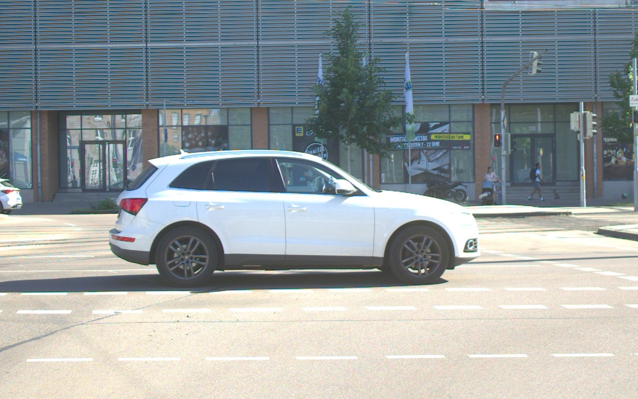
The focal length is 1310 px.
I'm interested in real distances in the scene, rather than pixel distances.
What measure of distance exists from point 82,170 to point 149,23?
8.46 m

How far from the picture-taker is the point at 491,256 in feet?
67.4

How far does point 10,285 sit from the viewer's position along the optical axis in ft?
52.3

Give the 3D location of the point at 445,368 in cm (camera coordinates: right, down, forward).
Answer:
(96, 127, 990)

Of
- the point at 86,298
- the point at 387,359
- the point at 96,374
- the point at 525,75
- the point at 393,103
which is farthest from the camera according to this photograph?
the point at 525,75

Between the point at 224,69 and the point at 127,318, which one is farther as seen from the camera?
the point at 224,69

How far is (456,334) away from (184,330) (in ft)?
8.13

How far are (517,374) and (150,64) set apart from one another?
54405 mm

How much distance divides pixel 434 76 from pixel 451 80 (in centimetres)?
82

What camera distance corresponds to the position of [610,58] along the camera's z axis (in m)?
61.9

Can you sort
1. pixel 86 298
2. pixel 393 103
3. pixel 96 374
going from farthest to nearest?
pixel 393 103
pixel 86 298
pixel 96 374

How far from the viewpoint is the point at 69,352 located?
10.6m

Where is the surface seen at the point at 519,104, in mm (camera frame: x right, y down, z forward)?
(9973, -4690, 64832)

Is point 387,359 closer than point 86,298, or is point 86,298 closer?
point 387,359

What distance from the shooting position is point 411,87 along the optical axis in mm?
62234

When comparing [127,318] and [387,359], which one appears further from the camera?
[127,318]

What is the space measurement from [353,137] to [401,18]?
10.0 m

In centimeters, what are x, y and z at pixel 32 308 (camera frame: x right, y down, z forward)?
(-294, 111, 1345)

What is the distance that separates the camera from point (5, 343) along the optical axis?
36.0 ft

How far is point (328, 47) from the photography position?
6247 cm

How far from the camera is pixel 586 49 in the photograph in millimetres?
61951

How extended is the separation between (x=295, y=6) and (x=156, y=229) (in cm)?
4806

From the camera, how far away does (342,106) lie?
5352 centimetres
